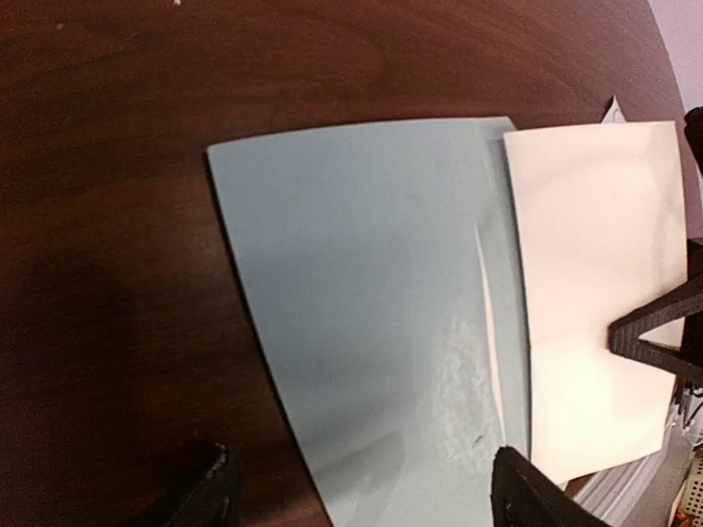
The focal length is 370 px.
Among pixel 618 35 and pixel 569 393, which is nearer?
pixel 569 393

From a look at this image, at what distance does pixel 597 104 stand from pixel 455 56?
0.507 feet

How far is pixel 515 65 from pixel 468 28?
0.036 metres

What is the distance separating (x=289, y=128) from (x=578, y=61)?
0.763ft

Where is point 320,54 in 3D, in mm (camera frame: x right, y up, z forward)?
(-11, 73, 117)

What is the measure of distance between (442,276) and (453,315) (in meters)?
0.016

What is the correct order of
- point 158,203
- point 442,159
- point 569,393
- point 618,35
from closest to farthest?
point 158,203
point 442,159
point 569,393
point 618,35

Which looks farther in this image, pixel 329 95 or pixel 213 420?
pixel 329 95

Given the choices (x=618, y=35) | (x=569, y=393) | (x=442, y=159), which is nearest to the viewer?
(x=442, y=159)

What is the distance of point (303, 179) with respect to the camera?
4.42 inches

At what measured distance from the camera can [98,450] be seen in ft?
0.264

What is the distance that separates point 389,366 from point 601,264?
109 mm

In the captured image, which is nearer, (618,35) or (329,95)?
(329,95)

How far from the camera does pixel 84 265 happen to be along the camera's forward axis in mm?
83

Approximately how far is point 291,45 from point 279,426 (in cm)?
12.4

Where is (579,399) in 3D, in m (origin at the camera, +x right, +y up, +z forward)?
(0.116, -0.069, 0.158)

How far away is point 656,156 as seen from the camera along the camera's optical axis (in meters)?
0.128

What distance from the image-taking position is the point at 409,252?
129 mm

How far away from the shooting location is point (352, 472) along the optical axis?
0.384 feet

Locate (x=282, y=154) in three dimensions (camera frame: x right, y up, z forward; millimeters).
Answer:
(-21, 33, 109)

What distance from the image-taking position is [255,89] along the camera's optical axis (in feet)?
0.348

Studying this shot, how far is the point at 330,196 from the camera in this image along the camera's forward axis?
11.6 centimetres

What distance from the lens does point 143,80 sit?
9.0cm
